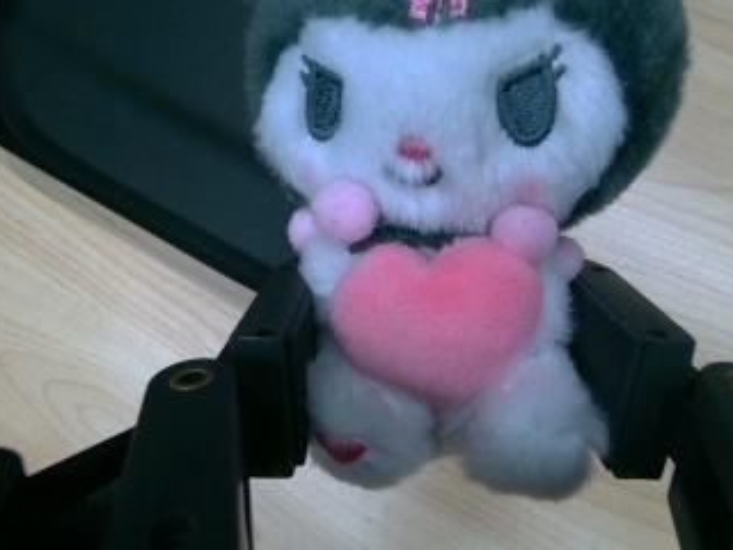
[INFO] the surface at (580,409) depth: 7.3 centimeters
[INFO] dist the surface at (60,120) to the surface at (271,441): 25.5 centimeters
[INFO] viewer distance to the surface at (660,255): 20.3 centimeters
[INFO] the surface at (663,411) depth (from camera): 7.1 centimeters
